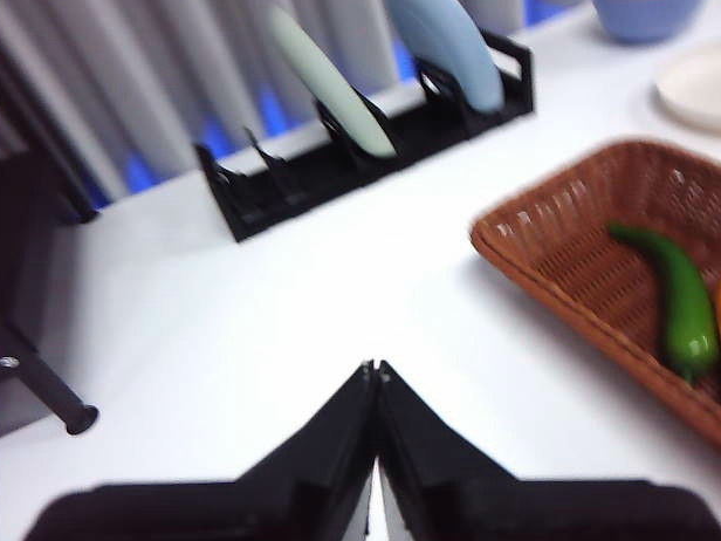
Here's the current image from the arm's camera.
<question>Could you work out the distance between the cucumber at (673, 299) and the surface at (274, 95)?</question>
<answer>Roughly 24.2 inches</answer>
<question>How far back from the lens is the cucumber at (673, 299)?</question>
<answer>Roughly 14.6 inches</answer>
<question>For this image, determine the depth of the surface at (563, 122).</question>
<answer>Roughly 25.1 inches</answer>
<question>Quick one: depth of the surface at (379, 40)?</question>
<answer>Roughly 30.6 inches</answer>
<question>Would the surface at (274, 95) be more than 17 inches from the camera in this shot?</question>
<answer>Yes</answer>
<question>In this photo, does the surface at (658, 244) lie less than 8 inches from the point the shot was taken from?</question>
<answer>No</answer>
<question>Depth comparison between the surface at (508, 426) and the surface at (196, 320): which is farther?</question>
<answer>The surface at (196, 320)</answer>
<question>Give the 3D distance separating the surface at (448, 322) and the surface at (658, 244).</question>
<answer>Roughly 7.0 inches</answer>
